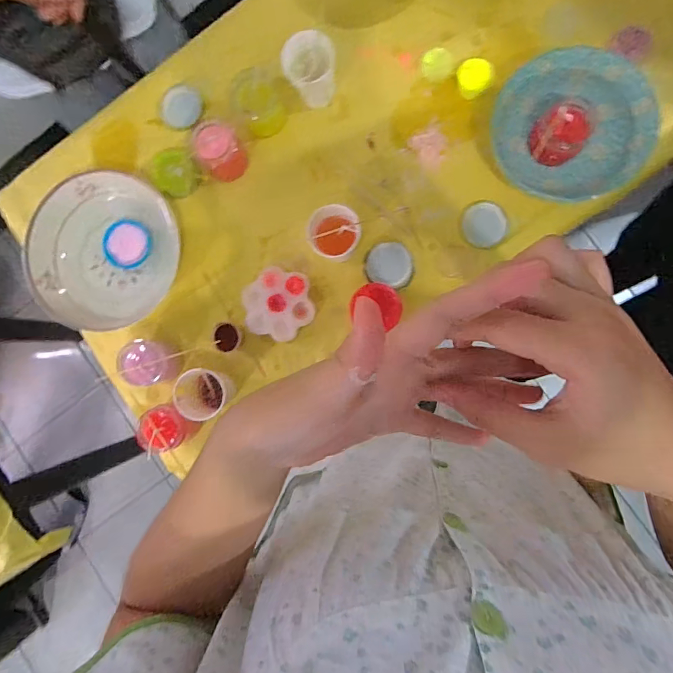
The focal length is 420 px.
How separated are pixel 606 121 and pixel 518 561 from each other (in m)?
0.605

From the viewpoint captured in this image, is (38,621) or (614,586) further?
(38,621)

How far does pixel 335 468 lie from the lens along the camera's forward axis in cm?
40.9

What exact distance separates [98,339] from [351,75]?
596mm

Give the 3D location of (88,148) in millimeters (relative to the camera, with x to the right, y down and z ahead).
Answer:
(-428, -324, 725)

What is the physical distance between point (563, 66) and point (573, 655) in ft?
2.210

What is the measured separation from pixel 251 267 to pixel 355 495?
1.508 feet

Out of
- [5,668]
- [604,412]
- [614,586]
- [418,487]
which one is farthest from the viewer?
[5,668]

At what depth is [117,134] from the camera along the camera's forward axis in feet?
2.339

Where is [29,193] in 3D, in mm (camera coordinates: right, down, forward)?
(-542, -253, 741)

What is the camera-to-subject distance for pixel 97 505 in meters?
1.636

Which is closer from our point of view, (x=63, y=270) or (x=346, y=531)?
(x=346, y=531)

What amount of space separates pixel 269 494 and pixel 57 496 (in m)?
1.593

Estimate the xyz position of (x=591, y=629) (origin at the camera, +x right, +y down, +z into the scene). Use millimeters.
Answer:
(122, 140, 200)

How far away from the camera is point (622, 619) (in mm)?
203

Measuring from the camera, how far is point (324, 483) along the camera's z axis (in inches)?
15.07

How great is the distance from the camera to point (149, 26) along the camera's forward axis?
810 millimetres

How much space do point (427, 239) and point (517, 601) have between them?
529 millimetres

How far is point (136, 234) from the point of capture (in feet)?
2.246

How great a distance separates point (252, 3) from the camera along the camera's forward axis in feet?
2.202

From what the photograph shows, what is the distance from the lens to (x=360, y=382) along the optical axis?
0.169m

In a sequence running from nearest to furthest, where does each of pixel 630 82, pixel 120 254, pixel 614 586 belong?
pixel 614 586 → pixel 630 82 → pixel 120 254

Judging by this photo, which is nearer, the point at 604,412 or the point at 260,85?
the point at 604,412
